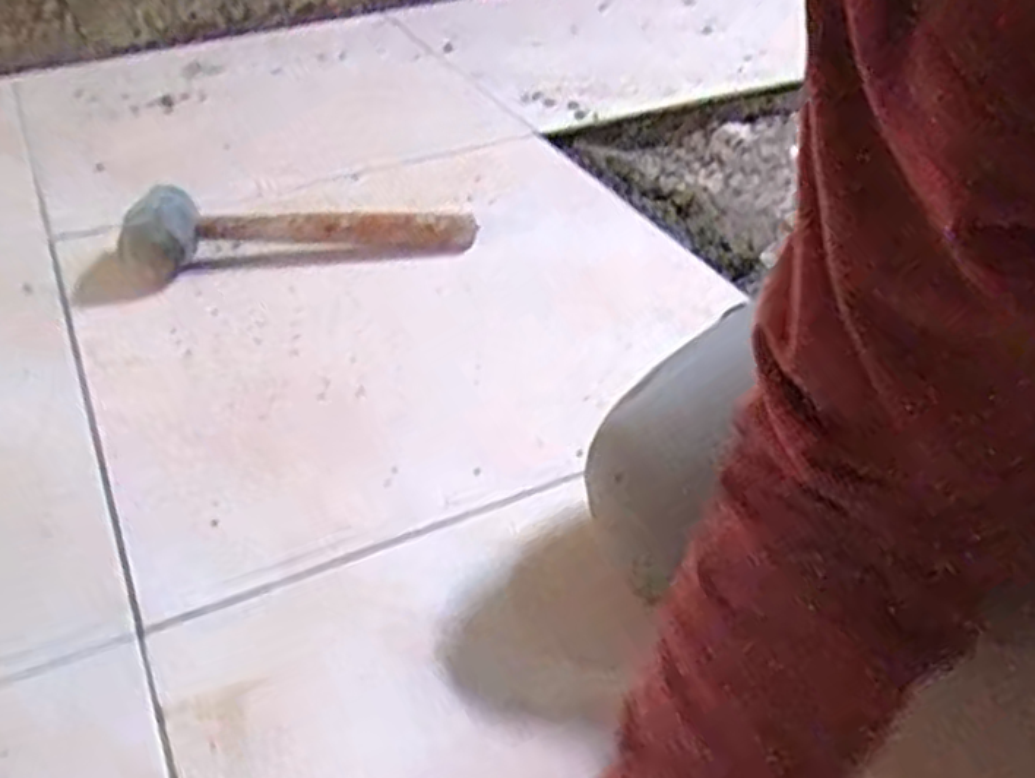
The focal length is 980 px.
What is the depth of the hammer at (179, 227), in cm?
82.9
